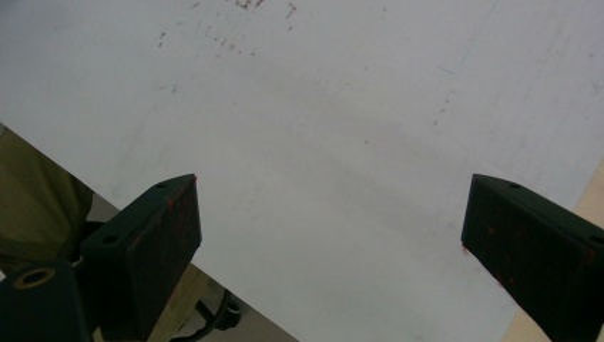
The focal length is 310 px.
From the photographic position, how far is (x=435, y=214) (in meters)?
0.254

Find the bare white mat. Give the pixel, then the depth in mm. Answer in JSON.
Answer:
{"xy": [335, 143], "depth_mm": 277}

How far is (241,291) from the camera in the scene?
270 millimetres

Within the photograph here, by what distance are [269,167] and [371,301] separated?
0.468 ft

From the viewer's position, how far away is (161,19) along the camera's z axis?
330 millimetres

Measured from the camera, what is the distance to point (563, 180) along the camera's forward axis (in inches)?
9.53

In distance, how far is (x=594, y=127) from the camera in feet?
0.803

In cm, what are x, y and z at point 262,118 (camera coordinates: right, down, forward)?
(-3.6, -4.9, 29.3)

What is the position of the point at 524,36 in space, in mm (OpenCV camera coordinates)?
(193, -116, 265)

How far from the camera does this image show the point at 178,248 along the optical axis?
8.3cm

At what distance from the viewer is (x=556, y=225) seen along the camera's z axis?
2.66 inches

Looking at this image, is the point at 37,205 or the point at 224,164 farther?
the point at 37,205

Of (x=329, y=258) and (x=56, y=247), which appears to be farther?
(x=56, y=247)

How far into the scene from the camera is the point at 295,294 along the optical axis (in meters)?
0.262

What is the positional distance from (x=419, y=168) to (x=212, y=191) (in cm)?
18.6

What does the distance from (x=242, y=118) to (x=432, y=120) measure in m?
0.172

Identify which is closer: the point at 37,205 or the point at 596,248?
the point at 596,248

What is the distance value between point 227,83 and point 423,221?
0.729 ft
